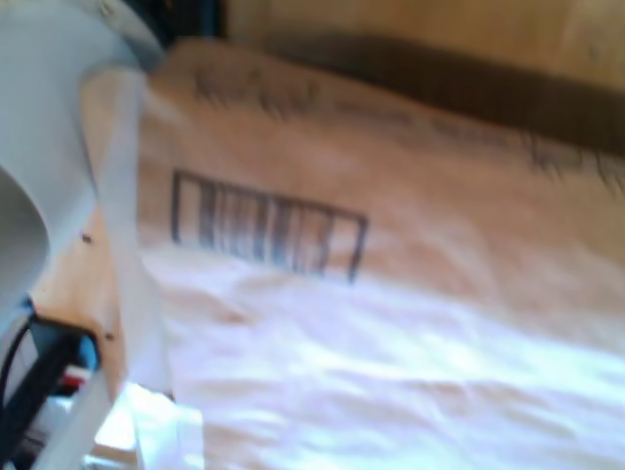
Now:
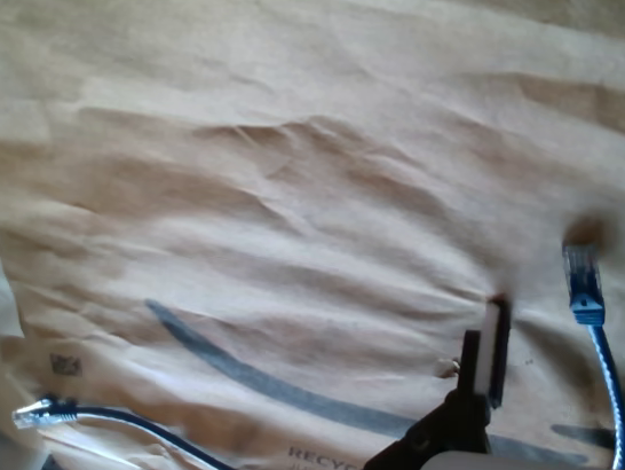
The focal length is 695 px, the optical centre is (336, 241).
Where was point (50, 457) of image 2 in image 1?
out of view
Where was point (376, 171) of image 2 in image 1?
[534, 409]
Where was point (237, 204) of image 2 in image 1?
[420, 423]
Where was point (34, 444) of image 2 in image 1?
out of view
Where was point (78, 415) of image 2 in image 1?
out of view
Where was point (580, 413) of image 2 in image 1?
out of view
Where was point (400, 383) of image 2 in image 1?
out of view
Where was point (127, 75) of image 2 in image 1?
[369, 356]
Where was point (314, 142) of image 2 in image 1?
[492, 393]
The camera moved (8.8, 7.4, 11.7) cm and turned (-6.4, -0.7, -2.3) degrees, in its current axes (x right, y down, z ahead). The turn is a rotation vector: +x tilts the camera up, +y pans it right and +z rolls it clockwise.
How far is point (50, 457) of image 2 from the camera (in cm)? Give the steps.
In image 1: out of view, so can't triangulate
Depth ≈ 54.2 cm
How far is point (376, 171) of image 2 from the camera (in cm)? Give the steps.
In image 1: (534, 409)
Lens distortion: small
With the camera's turn undone = (534, 409) rotated by (6.4, 0.7, 2.3) degrees = (534, 337)
Shift in y = 337 - 171 = 166 px
Pixels from centre = 337 - 241 = 96 px
Depth = (focal length · move down - pixels from centre · move ahead) / shift = (695 · 7.4 - 96 · 11.7) / 166 = (5143 - 1123.2) / 166 = 4019.8 / 166 = 24.2 cm
